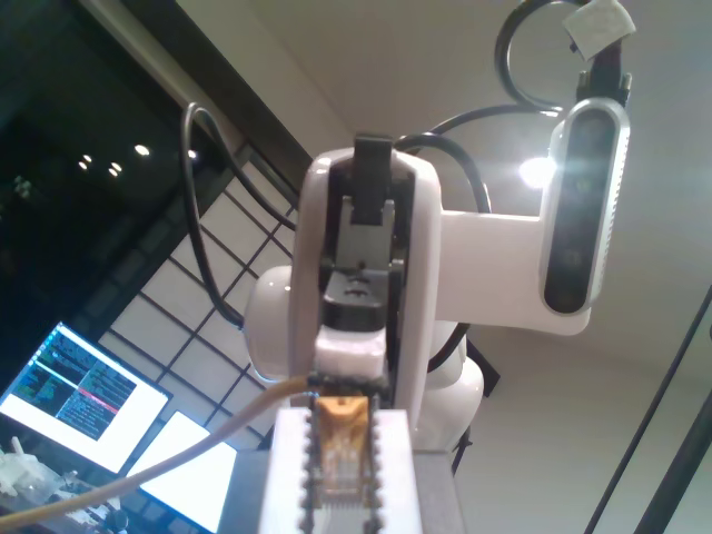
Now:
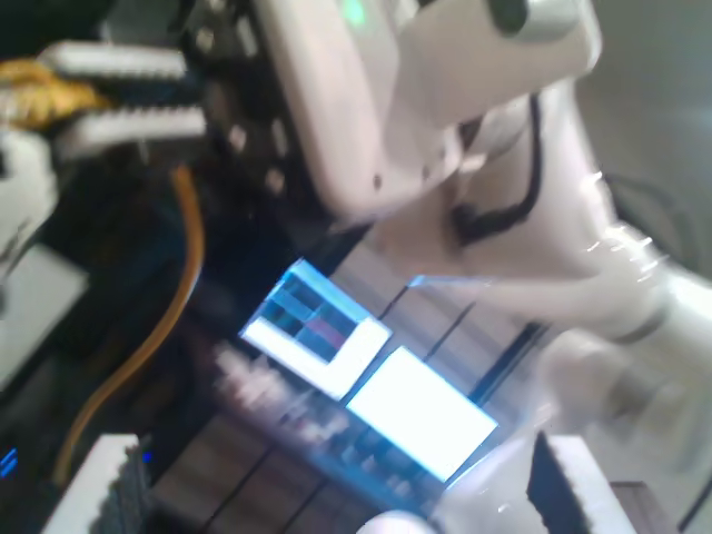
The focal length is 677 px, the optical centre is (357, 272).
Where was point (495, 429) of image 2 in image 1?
hidden
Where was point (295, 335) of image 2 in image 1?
[58, 409]
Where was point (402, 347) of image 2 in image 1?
[179, 412]
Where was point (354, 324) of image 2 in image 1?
[128, 390]
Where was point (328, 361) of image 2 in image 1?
[100, 433]
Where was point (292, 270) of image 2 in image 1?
[57, 333]
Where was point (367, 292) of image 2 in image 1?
[143, 354]
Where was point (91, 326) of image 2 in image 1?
out of view
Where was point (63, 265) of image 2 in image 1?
out of view
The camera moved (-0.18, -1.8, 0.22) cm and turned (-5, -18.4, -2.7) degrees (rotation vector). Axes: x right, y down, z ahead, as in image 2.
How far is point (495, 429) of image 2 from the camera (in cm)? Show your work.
Same point in image 1: hidden, so can't triangulate
Estimated depth ≈ 279.6 cm
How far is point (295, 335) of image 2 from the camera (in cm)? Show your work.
Same point in image 1: (58, 409)
Lens distortion: small
Without the rotation = (58, 409) rotated by (5, 18.4, 2.7) degrees = (291, 331)
Parallax in x = 291 - 295 = -4 px, too small to triangulate
Estimated depth ≈ 224.5 cm
